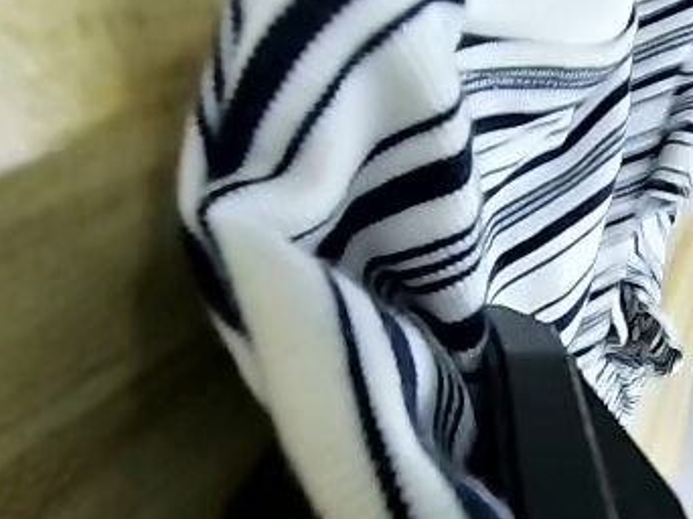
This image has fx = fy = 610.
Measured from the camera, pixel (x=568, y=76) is 4.7 in away.
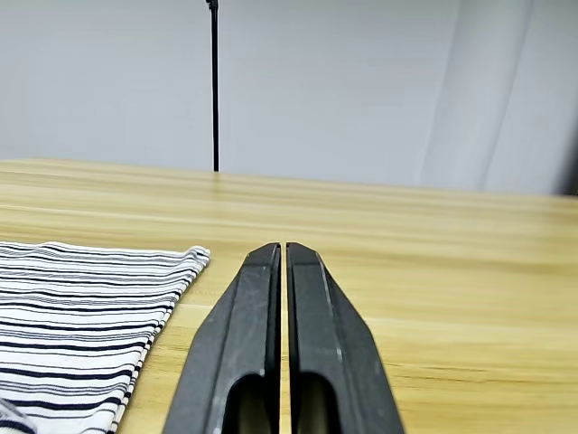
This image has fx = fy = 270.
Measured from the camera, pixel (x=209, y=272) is 9.6 in away.
